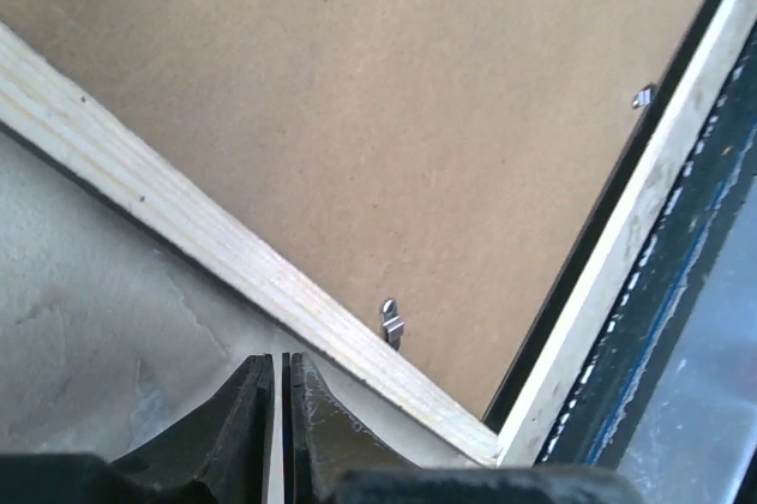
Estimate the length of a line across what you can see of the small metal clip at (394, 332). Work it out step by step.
Actual size ≈ 2.1 cm
Opposite edges: (389, 298), (397, 351)
Apparent size = √((397 − 389)² + (351 − 298)²) = 54 px
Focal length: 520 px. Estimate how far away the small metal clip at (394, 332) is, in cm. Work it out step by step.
Distance from the camera = focal length × actual size ÷ apparent size = 520 × 2.1 ÷ 54 = 20.2 cm
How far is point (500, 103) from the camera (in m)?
0.200
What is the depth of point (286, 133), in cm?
14.7
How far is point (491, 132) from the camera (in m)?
0.200
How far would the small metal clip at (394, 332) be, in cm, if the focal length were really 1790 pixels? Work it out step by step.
Distance from the camera = focal length × actual size ÷ apparent size = 1790 × 2.1 ÷ 54 = 69.6 cm
